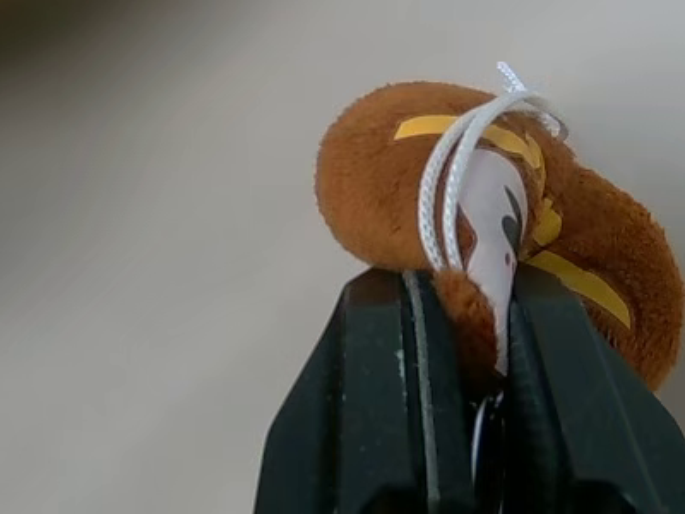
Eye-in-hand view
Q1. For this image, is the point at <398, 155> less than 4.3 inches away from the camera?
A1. yes

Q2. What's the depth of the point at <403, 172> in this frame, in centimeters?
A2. 8.4 centimeters

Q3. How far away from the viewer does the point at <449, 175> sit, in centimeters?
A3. 7.9 centimeters

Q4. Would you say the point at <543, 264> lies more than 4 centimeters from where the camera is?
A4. yes

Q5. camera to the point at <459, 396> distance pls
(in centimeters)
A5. 6.4 centimeters

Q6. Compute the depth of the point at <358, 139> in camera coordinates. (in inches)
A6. 3.6 inches

